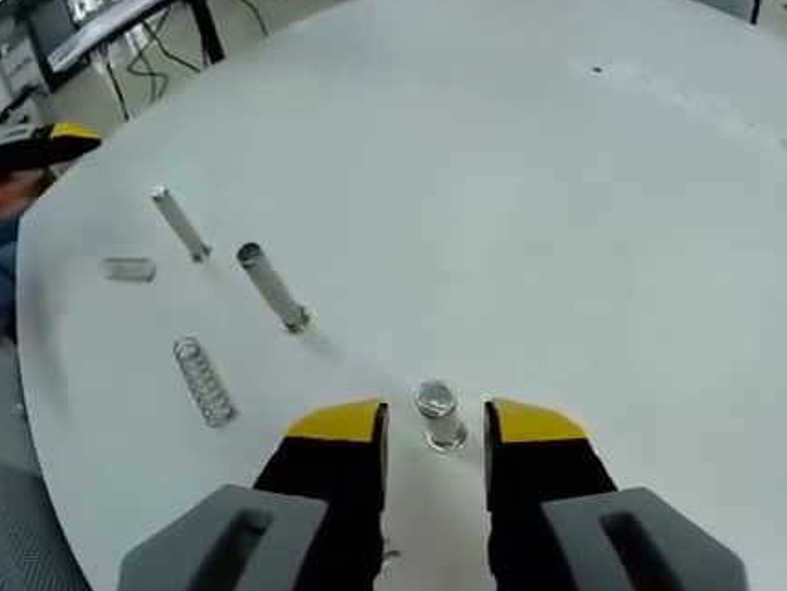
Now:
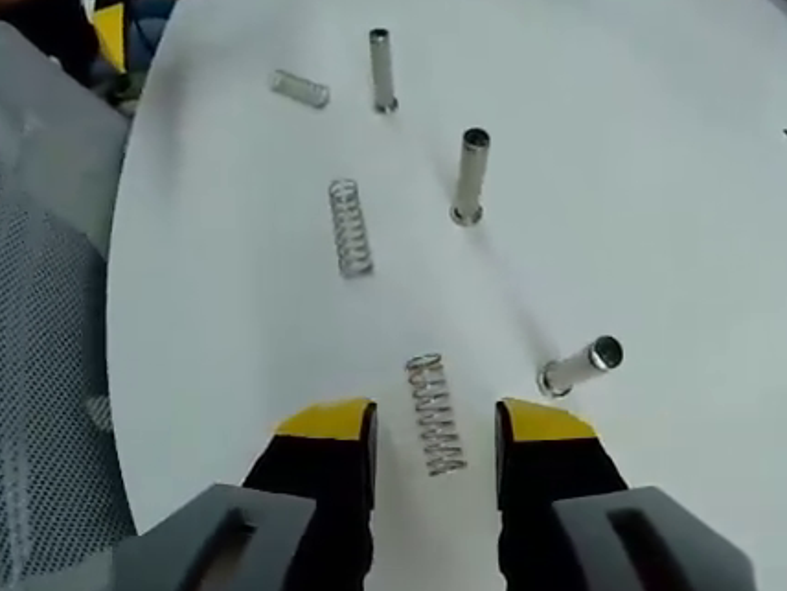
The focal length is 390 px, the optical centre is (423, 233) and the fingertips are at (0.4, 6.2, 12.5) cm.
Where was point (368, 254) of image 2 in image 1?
[227, 399]
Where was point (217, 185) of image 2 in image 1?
[95, 387]
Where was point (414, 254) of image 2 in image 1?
[266, 381]
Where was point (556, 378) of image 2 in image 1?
[438, 436]
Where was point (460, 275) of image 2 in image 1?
[311, 382]
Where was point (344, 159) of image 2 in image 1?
[181, 318]
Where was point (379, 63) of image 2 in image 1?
[176, 218]
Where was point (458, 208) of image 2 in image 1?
[287, 321]
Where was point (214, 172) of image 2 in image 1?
[89, 376]
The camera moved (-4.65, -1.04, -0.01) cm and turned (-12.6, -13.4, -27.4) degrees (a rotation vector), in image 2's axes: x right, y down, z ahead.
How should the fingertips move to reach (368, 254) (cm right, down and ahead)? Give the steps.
Match in image 1: (227, 399)
Lens distortion: too large to triangulate
Estimated depth ≈ 18.9 cm
Right of the camera = (x − centre x) × depth ÷ focal length = (368 − 423) × 18.9 ÷ 390 = -2.7 cm
Down from the camera = (y − centre y) × depth ÷ focal length = (254 − 233) × 18.9 ÷ 390 = 1.0 cm
Offset = (right, down, depth) − fingertips = (-2.7, 1.0, 18.9) − (0.4, 6.2, 12.5) = (-3.1, -5.2, 6.4) cm
Is that point where the fingertips would close? no
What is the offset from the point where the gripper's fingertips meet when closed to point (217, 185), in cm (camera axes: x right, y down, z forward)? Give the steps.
Match in image 1: (95, 387)
Lens distortion: too large to triangulate
Estimated depth ≈ 21.6 cm
Right of the camera ≈ -12.7 cm
Down from the camera ≈ -3.0 cm
Offset = (right, down, depth) − fingertips = (-12.7, -3.0, 21.6) − (0.4, 6.2, 12.5) = (-13.1, -9.2, 9.1) cm
Is that point where the fingertips would close? no
